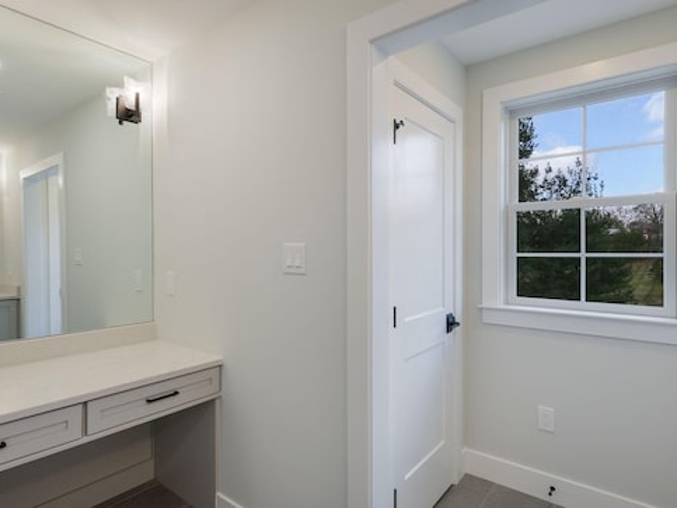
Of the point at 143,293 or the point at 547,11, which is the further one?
the point at 143,293

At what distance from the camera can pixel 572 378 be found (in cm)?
212

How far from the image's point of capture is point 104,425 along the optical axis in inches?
58.2

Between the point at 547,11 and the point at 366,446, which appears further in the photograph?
the point at 547,11

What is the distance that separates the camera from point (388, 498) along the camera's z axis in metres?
1.53

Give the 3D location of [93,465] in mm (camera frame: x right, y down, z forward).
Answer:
(-1282, 1099, 1985)

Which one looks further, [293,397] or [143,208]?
[143,208]

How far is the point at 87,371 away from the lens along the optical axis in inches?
66.1

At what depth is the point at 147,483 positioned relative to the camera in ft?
7.17

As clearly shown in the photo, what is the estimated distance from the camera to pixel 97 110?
213cm

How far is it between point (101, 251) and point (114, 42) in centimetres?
115

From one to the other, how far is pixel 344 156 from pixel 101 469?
80.4 inches

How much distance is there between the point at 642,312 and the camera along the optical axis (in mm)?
2024

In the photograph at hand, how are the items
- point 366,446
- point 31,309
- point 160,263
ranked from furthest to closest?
point 160,263, point 31,309, point 366,446

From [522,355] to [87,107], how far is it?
2775 mm

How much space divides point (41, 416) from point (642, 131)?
290 cm

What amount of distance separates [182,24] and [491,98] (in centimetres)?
174

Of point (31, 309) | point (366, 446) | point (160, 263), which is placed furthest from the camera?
point (160, 263)

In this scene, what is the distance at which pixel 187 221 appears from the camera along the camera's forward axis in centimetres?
208

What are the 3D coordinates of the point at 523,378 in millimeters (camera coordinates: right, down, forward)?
(1029, 694, 2262)

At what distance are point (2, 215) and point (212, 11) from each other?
4.50 ft

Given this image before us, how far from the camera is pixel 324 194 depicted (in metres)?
1.52

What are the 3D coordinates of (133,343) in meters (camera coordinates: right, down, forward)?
(-1.17, 0.51, 2.18)
